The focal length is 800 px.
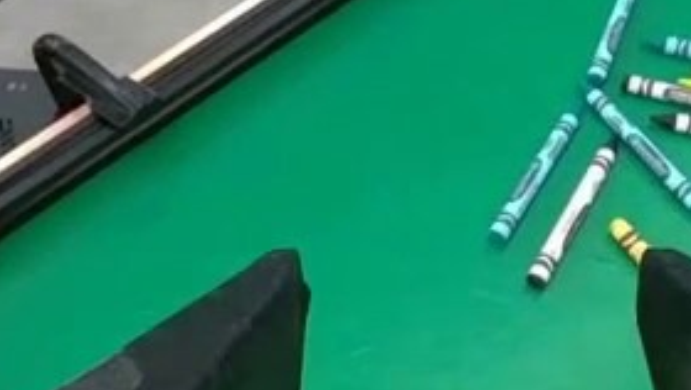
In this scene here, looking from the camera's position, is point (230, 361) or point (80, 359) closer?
point (230, 361)

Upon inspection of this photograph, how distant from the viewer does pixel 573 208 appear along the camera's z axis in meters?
0.347

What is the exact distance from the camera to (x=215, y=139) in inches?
15.33

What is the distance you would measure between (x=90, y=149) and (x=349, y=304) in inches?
5.66

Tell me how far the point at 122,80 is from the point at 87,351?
128 mm

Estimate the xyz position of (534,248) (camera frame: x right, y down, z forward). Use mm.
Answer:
(82, 23, 344)

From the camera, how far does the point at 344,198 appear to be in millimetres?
366

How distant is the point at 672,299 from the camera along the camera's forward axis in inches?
3.64

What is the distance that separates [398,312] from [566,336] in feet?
0.226

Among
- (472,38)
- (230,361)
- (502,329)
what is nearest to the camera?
(230,361)

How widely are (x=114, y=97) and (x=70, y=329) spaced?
107mm

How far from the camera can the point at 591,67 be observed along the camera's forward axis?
389 mm

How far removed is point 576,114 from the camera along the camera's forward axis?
0.382m

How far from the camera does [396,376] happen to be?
1.047ft

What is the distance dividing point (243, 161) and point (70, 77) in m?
0.095

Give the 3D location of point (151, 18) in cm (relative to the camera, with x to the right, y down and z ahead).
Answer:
(-33.2, -30.5, 138.7)

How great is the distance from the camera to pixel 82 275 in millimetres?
354

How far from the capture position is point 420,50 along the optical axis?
1.351 feet

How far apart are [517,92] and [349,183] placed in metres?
0.097

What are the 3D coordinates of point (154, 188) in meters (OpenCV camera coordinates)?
(-0.088, -0.003, 0.376)

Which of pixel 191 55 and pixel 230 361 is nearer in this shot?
pixel 230 361

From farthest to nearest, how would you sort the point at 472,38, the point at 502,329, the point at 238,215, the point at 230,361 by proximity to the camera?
the point at 472,38
the point at 238,215
the point at 502,329
the point at 230,361

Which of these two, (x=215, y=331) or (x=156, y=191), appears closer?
(x=215, y=331)
